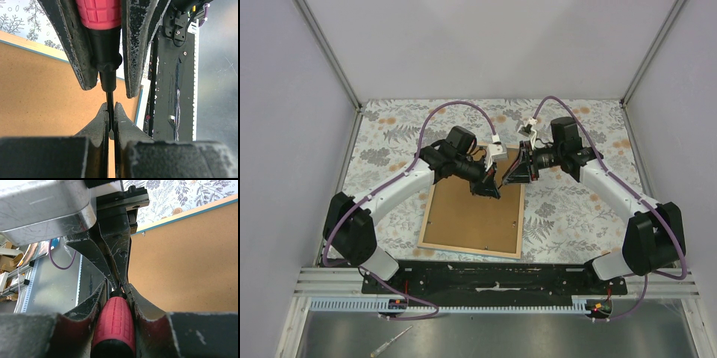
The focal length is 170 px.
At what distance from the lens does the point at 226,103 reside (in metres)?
0.47

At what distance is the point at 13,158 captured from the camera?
31mm

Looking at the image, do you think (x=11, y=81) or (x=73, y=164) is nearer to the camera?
(x=73, y=164)

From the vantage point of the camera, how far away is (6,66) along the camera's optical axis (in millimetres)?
257

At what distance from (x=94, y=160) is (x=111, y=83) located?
0.06 metres

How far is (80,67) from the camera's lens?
0.08 meters

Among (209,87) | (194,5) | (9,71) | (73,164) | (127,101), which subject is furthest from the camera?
(209,87)

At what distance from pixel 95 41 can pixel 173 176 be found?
2.43 inches

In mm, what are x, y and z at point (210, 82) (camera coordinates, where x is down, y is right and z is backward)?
(-18, 245, -453)

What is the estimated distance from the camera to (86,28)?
7.3 cm

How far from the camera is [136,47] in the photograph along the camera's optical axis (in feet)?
0.22

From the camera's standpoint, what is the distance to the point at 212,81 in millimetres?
455

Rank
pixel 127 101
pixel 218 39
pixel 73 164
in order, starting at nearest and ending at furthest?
pixel 73 164, pixel 127 101, pixel 218 39

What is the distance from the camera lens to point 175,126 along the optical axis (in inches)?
15.35

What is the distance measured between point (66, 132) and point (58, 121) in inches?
0.88

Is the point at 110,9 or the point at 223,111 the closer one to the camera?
the point at 110,9

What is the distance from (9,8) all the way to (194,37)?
16.56 inches

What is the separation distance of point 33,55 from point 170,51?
11.71 inches

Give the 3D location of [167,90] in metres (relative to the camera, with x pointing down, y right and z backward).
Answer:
(0.002, 0.113, -0.392)

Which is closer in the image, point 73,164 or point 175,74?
point 73,164

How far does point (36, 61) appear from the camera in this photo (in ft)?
0.91

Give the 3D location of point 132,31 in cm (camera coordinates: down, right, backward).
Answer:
(-2.2, 0.5, -6.3)

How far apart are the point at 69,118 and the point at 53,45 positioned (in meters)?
0.13
